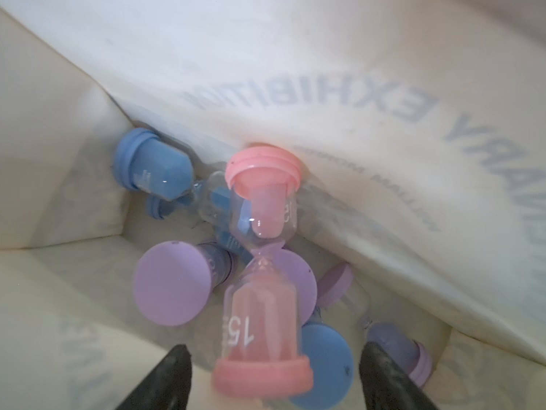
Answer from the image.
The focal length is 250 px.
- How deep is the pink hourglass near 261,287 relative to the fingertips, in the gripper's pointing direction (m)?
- 0.018 meters
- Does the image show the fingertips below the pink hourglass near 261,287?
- yes
